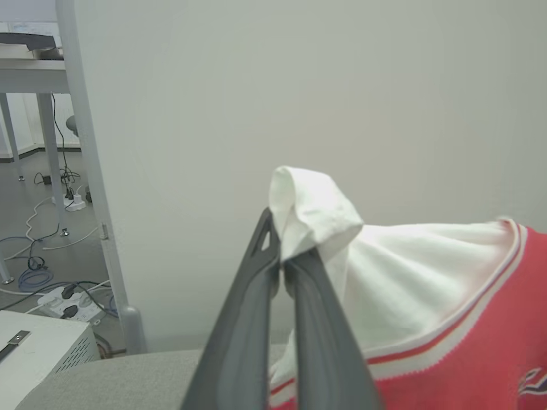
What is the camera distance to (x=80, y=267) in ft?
3.759

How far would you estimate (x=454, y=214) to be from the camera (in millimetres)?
569

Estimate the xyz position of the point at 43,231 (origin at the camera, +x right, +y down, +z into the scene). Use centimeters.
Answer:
(-116.9, 13.5, 137.2)

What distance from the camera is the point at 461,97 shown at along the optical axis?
0.476 meters

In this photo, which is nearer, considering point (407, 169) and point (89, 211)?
point (407, 169)

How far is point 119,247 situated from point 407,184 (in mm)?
586

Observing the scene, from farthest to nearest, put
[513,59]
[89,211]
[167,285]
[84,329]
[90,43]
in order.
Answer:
[89,211]
[84,329]
[167,285]
[513,59]
[90,43]

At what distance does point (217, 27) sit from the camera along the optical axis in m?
0.416

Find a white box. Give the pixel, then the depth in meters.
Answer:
(8,353), 0.580 meters

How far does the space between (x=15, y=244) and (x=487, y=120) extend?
71.01 inches

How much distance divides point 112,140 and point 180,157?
120 mm

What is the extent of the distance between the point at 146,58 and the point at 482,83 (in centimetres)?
56.9

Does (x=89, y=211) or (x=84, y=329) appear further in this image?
(x=89, y=211)

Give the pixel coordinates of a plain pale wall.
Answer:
(305, 85)

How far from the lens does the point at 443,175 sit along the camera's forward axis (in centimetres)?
53.2

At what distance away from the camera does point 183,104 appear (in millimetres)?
457

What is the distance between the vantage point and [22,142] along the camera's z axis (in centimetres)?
232.6

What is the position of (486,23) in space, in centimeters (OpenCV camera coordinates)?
(34.8, -29.7, 43.1)

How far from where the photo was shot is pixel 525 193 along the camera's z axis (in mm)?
559
